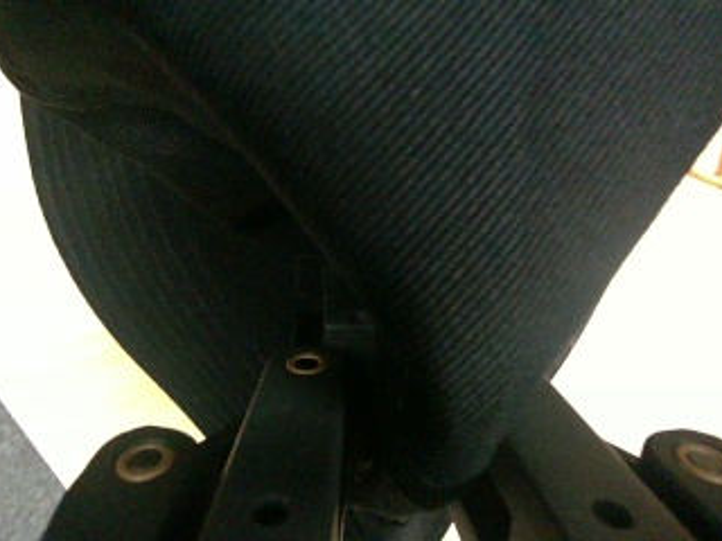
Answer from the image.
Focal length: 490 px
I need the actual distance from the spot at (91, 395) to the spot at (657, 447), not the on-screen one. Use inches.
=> 10.0
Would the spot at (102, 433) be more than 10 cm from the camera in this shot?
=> Yes
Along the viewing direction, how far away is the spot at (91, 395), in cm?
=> 24.2
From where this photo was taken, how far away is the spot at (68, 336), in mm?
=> 242
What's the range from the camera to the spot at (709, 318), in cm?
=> 27.5
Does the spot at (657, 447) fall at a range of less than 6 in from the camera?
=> Yes
